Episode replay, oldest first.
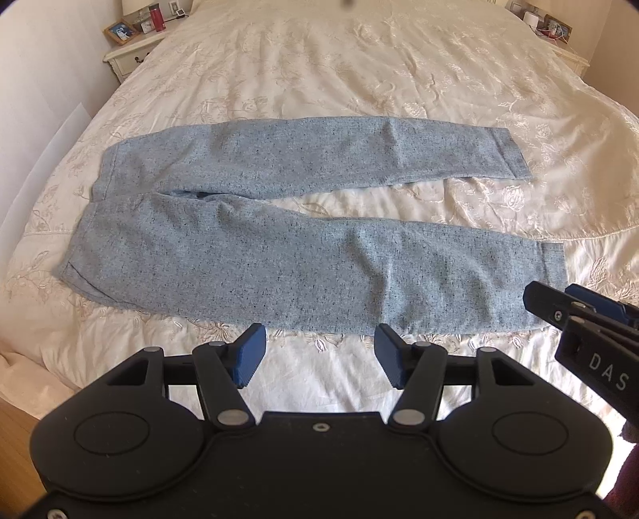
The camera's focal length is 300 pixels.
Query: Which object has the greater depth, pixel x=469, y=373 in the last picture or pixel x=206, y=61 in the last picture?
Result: pixel x=206, y=61 in the last picture
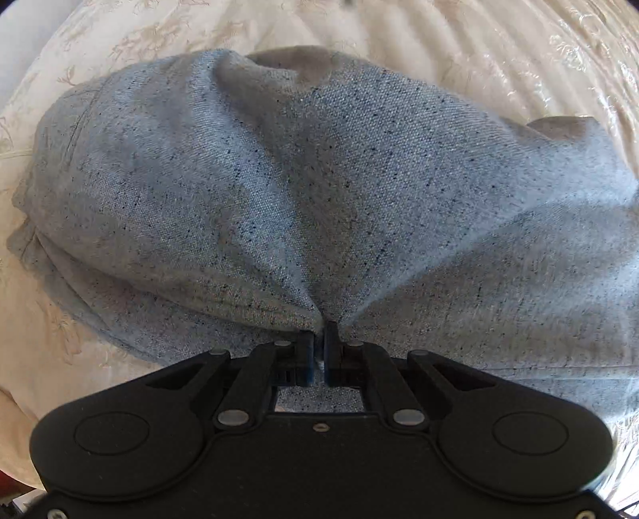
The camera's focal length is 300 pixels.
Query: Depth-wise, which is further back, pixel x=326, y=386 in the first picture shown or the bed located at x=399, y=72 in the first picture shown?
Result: the bed located at x=399, y=72 in the first picture shown
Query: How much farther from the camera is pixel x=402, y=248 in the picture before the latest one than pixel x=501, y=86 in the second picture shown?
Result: 20.8 cm
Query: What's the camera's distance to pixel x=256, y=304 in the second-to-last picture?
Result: about 37.7 cm
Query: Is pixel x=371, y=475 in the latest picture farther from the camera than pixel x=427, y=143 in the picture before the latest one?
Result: no
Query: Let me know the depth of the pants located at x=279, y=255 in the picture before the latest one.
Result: about 40.4 cm
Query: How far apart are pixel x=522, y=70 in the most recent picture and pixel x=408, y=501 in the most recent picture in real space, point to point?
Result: about 31.5 cm
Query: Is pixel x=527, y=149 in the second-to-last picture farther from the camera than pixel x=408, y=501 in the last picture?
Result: yes
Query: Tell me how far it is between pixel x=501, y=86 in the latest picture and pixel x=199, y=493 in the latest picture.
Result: about 29.2 cm
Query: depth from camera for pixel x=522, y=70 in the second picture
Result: about 18.5 cm
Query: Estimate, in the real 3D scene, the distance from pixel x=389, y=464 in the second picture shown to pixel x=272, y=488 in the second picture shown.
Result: about 2.3 cm
